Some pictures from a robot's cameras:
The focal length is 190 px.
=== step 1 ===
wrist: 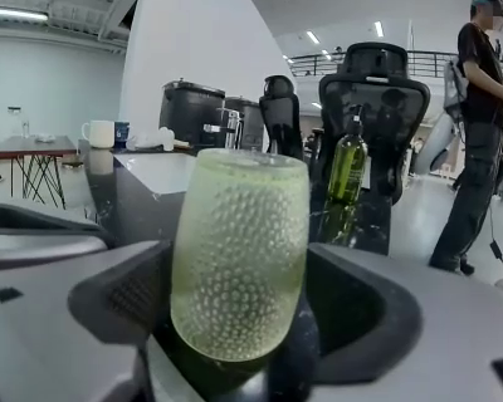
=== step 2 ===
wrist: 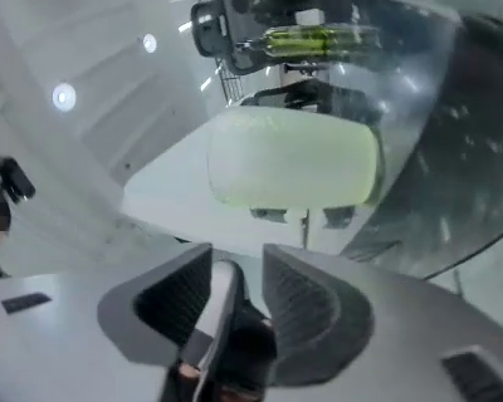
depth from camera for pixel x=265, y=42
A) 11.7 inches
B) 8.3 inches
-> A) 11.7 inches
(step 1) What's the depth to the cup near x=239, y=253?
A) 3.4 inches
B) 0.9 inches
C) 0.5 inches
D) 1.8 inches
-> A) 3.4 inches
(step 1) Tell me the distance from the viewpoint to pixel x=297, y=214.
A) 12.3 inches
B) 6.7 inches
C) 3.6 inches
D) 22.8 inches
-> C) 3.6 inches
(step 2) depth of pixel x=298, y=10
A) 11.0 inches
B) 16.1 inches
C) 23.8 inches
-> C) 23.8 inches
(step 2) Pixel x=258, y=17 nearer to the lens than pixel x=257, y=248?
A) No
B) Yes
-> B) Yes
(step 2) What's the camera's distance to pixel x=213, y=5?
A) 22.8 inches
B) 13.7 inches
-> A) 22.8 inches
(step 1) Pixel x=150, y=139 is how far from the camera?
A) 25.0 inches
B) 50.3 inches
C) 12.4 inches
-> A) 25.0 inches
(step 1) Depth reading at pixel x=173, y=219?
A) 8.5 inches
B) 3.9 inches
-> A) 8.5 inches
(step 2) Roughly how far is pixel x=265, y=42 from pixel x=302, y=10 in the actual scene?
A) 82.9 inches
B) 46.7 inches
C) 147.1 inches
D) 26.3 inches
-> D) 26.3 inches
